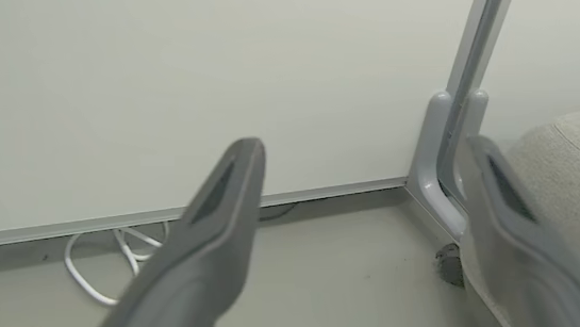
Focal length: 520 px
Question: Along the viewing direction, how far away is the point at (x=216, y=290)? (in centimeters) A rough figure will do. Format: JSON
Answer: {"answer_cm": 8}

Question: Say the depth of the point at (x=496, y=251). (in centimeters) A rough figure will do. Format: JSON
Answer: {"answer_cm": 8}

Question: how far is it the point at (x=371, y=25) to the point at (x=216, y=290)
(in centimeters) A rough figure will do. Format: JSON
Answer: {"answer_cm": 65}

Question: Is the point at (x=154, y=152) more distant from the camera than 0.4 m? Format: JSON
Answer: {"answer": true}

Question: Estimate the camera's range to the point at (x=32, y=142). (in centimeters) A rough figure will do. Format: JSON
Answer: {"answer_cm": 64}

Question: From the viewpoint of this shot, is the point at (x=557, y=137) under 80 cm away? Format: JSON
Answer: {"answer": true}

